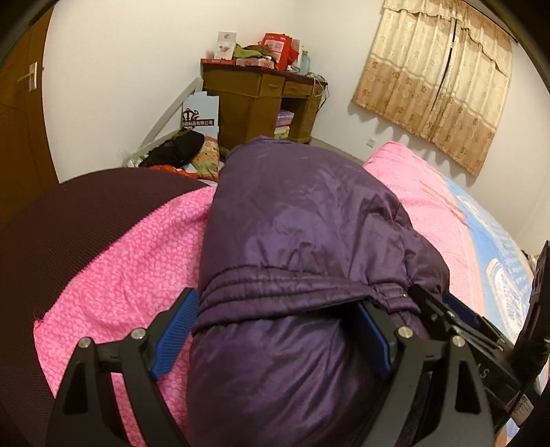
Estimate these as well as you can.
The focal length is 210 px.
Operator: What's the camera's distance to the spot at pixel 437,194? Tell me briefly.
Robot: It's about 48.5 cm away.
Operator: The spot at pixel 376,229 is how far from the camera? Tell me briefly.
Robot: The depth is 12.8 cm.
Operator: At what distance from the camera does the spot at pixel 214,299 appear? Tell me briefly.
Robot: I'd estimate 9.0 cm.
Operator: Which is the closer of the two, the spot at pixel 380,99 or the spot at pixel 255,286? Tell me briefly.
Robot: Going with the spot at pixel 255,286.
